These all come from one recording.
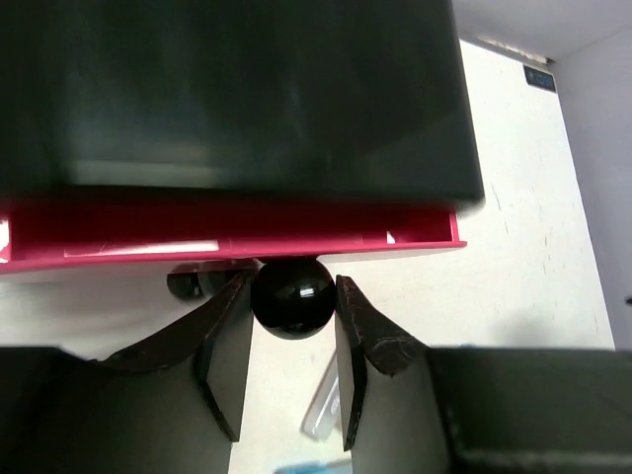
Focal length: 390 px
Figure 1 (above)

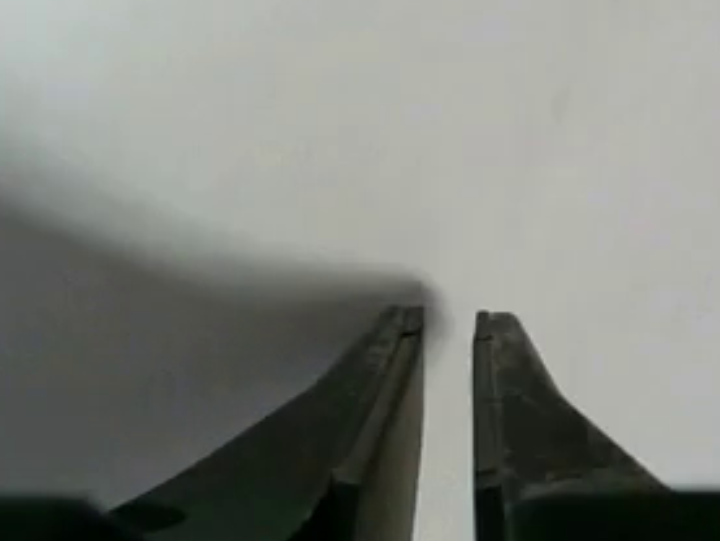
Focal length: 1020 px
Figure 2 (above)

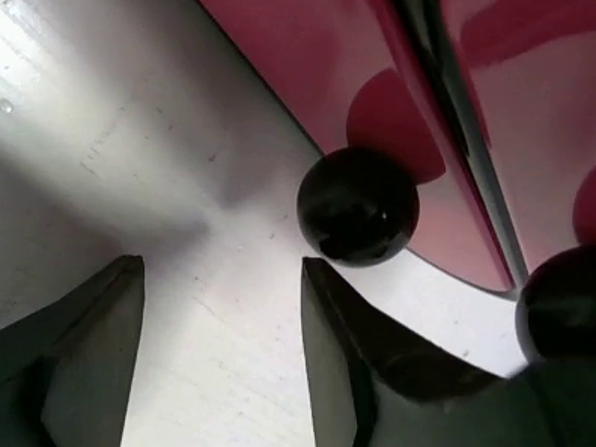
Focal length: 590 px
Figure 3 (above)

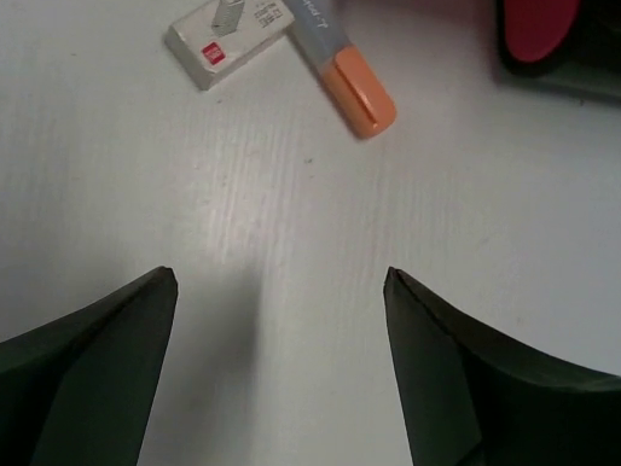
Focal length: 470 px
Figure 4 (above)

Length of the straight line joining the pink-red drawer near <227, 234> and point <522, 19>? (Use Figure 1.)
626 mm
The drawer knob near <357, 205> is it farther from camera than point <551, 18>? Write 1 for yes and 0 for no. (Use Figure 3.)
1
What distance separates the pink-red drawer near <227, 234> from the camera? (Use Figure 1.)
131 mm
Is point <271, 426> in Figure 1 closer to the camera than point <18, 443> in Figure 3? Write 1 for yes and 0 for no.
0
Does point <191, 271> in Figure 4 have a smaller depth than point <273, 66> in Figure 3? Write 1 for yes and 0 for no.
0
